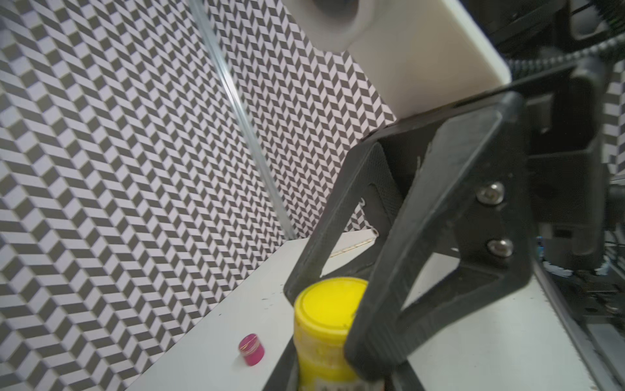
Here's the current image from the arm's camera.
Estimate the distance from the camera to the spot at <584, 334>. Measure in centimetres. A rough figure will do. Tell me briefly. Somewhere near 25 cm.
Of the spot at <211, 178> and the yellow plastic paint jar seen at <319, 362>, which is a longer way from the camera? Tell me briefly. The spot at <211, 178> is farther.
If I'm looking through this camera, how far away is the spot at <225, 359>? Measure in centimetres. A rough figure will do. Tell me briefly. Maybe 40 cm.
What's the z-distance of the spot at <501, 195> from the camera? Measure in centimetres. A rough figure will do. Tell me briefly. It's 7 cm away.
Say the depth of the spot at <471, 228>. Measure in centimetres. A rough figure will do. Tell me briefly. Somewhere near 8 cm.
